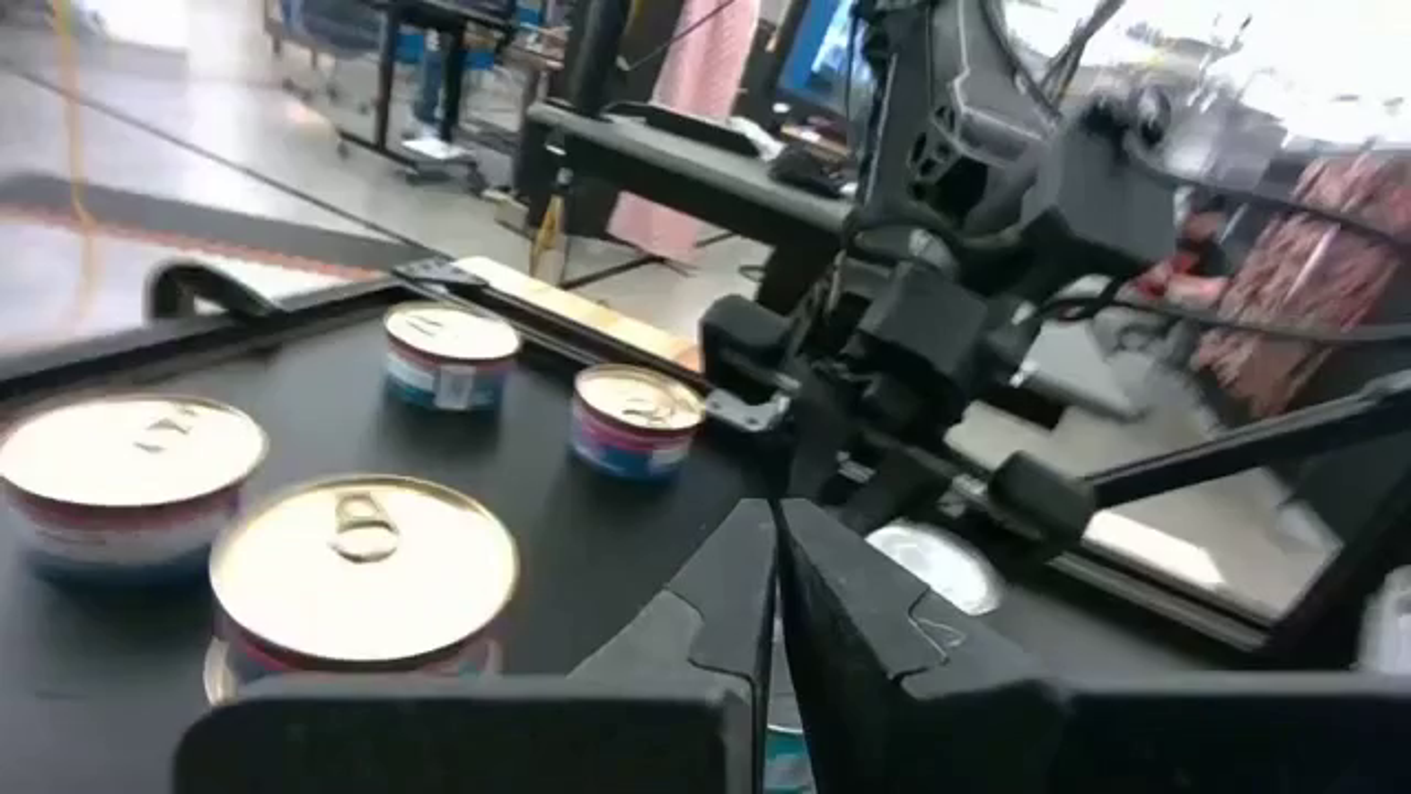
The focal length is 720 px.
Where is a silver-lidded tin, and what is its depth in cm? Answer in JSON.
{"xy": [128, 464], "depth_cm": 28.6}
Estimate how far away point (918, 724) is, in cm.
5.3
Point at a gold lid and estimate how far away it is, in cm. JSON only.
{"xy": [364, 572], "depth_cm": 22.1}
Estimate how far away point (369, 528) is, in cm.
23.9
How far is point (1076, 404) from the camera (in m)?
0.750
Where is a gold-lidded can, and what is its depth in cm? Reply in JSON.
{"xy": [640, 411], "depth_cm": 46.0}
